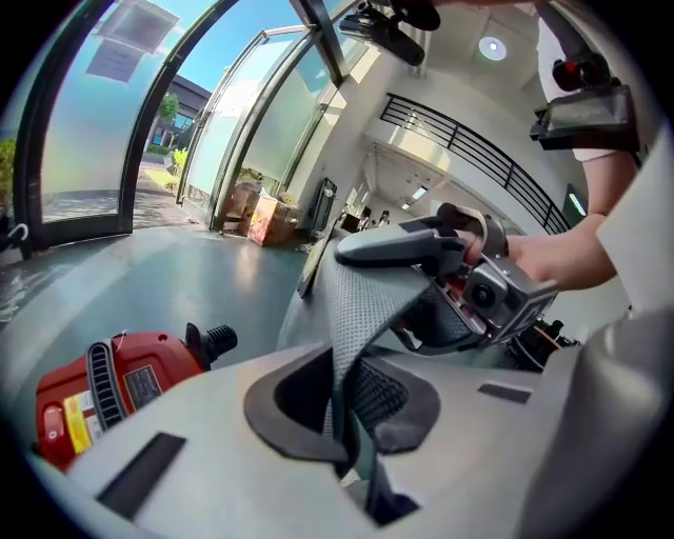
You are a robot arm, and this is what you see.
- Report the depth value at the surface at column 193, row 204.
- 4.2 feet.
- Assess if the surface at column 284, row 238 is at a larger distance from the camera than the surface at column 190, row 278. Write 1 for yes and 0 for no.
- 1
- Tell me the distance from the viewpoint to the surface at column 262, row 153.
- It's about 4.7 feet away.
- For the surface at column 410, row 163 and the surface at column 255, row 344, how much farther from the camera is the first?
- Estimated 8.5 feet.
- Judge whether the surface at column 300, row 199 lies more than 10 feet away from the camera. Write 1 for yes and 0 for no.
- 0
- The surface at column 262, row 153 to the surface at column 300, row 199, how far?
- Roughly 2.6 feet.
